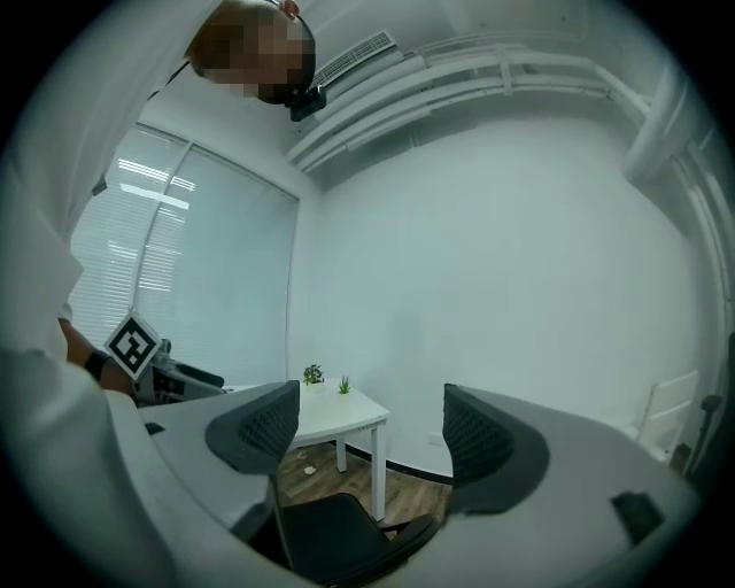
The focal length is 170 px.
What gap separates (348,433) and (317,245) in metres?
1.660

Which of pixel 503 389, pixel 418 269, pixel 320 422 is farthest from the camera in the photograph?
pixel 418 269

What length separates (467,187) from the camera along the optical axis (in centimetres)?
98.2

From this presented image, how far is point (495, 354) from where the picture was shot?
2.671 ft

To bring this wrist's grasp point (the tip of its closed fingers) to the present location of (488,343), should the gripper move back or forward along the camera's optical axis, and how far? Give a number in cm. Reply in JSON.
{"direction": "forward", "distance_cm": 73.8}

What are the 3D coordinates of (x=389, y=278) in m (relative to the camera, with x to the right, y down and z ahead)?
(0.166, -0.153, 1.238)

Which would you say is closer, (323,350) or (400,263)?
(400,263)

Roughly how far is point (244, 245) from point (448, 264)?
1462 mm

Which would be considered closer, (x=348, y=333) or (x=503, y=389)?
(x=503, y=389)

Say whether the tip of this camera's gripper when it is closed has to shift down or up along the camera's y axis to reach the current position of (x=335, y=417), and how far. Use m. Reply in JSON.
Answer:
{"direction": "down", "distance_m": 0.429}

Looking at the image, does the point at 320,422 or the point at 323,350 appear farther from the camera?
the point at 323,350

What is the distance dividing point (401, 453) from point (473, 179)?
202.1 cm

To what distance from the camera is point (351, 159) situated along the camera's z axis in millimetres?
1687

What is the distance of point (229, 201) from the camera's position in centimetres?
100.9

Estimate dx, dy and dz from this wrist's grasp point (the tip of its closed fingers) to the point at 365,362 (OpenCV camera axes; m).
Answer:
(-0.001, 0.419, 1.153)

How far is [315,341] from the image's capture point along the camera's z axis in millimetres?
1576

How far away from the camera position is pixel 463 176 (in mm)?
1003

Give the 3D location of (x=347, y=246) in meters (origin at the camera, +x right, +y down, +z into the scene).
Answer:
(-0.175, -0.479, 1.509)

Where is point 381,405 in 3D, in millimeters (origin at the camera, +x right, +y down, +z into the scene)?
(109, 771, 1140)

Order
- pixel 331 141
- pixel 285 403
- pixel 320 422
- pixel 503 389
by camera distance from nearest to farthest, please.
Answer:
1. pixel 285 403
2. pixel 320 422
3. pixel 503 389
4. pixel 331 141

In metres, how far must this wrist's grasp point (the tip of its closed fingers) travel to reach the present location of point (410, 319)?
1.056

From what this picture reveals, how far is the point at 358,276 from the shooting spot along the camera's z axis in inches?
54.82

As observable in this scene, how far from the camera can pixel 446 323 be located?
99.3 centimetres

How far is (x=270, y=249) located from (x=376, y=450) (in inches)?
60.75

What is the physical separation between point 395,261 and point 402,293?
0.247m

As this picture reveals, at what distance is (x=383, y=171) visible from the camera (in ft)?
4.625

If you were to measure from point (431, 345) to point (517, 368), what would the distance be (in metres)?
0.520
